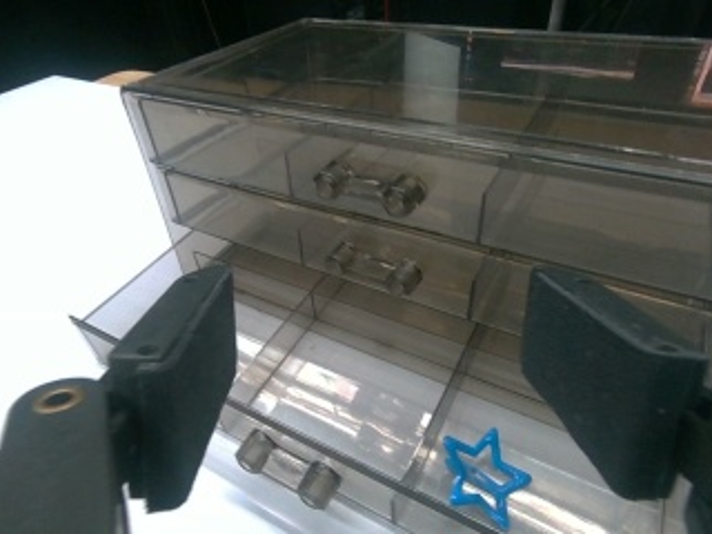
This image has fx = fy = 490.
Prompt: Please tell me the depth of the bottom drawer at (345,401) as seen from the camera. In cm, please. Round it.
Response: About 19 cm

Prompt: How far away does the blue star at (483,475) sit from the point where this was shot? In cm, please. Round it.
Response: About 16 cm

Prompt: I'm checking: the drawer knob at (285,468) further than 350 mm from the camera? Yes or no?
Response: No

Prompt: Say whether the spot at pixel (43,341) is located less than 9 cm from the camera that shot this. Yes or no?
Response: No

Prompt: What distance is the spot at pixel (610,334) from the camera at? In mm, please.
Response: About 77 mm

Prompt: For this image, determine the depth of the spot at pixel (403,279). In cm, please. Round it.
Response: About 17 cm

